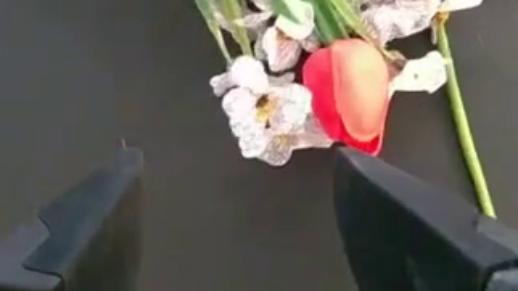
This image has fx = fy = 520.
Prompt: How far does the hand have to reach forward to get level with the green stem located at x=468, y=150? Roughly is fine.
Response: 10 cm

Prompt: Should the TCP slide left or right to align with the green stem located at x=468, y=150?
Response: right

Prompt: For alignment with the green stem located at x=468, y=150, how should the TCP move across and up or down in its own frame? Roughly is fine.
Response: right: 10 cm, then down: 5 cm

